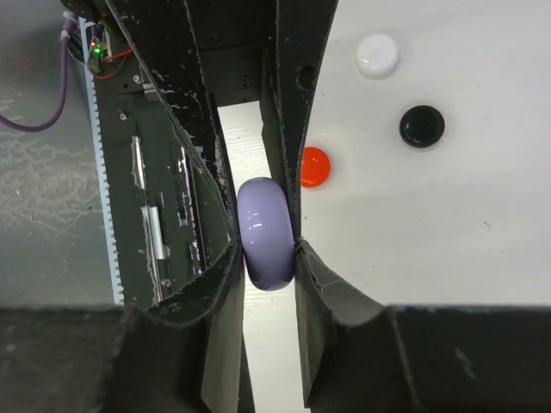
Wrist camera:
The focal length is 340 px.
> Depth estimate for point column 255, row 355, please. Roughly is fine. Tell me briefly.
The depth of point column 255, row 355 is 42 cm.
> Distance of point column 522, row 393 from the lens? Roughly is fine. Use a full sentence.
In camera coordinates, point column 522, row 393 has a depth of 3 cm.
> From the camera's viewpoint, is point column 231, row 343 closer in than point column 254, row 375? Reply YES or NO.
YES.
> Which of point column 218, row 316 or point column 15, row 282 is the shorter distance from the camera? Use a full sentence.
Looking at point column 218, row 316 and point column 15, row 282, the camera sits closer to point column 218, row 316.
